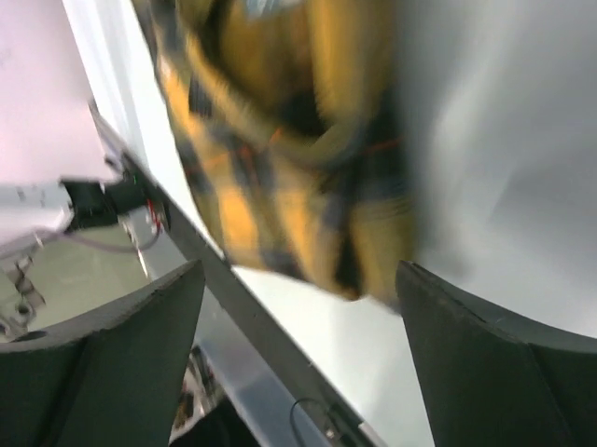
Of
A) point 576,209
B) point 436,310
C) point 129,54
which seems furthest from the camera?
point 129,54

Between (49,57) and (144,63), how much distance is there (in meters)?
0.42

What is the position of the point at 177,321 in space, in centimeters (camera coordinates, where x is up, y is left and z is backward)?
(-3.3, 4.1, -11.8)

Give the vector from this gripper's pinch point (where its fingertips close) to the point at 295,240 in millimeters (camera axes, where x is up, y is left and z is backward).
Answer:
(3, 4, -89)

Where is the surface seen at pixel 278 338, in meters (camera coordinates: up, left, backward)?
(-0.147, 0.031, -0.451)

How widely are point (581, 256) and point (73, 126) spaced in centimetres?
93.5

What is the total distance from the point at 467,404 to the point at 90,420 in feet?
0.28

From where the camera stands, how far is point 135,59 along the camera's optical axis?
0.46 m

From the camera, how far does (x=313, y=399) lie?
0.43 metres

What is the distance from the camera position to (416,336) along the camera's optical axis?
0.421 feet

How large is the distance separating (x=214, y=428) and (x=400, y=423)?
29.28 inches

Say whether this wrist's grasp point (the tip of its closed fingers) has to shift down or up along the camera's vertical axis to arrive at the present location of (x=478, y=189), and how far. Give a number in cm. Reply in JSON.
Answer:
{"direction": "up", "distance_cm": 3.1}

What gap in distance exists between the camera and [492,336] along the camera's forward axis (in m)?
0.08

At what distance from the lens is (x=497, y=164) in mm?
155

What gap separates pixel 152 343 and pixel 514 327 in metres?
0.09

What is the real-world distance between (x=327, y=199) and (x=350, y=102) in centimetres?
5.6

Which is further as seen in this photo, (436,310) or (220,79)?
(220,79)

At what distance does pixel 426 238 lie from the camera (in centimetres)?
20.2

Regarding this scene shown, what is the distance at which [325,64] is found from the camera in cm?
16.3

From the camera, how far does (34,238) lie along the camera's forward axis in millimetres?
855

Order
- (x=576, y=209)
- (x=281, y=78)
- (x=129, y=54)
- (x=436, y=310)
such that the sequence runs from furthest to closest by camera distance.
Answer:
(x=129, y=54)
(x=281, y=78)
(x=576, y=209)
(x=436, y=310)

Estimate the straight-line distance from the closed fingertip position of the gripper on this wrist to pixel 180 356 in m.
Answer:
0.06

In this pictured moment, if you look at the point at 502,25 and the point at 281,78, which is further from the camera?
the point at 281,78

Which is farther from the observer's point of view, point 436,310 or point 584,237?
point 584,237

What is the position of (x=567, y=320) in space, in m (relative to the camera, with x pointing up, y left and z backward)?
(-0.044, -0.115, -0.158)

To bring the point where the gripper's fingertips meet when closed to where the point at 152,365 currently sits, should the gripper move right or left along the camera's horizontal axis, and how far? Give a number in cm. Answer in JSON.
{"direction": "left", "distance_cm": 4.0}

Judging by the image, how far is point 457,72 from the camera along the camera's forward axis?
15.3cm
